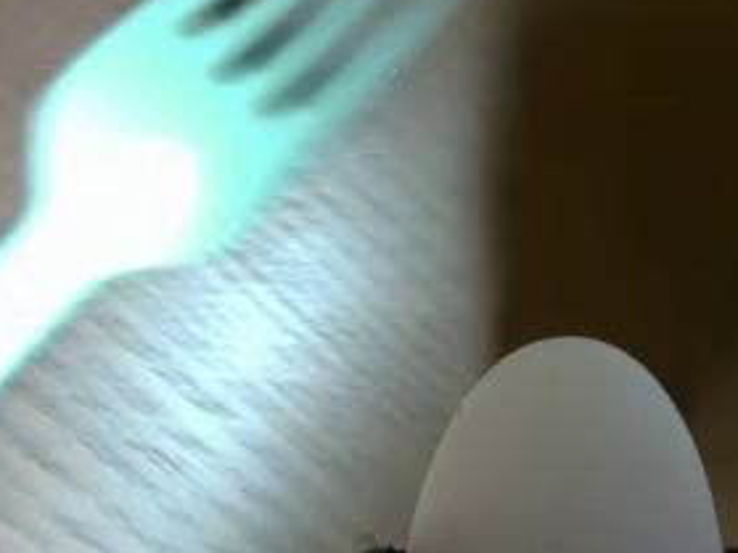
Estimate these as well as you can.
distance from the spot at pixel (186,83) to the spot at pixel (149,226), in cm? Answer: About 2.0 cm apart.
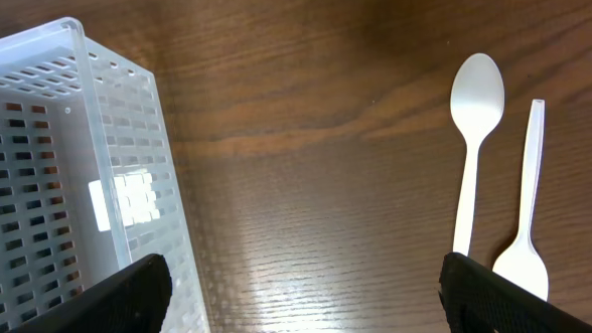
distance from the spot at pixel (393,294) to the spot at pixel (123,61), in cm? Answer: About 27.0 cm apart.
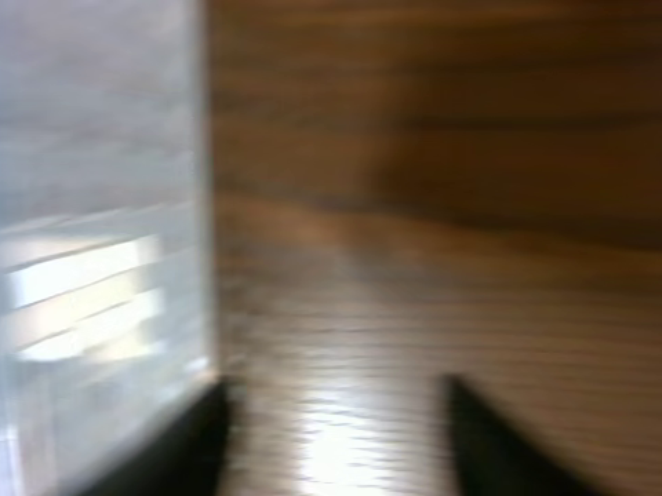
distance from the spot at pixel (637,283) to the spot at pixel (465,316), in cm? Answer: About 5.2 cm apart.
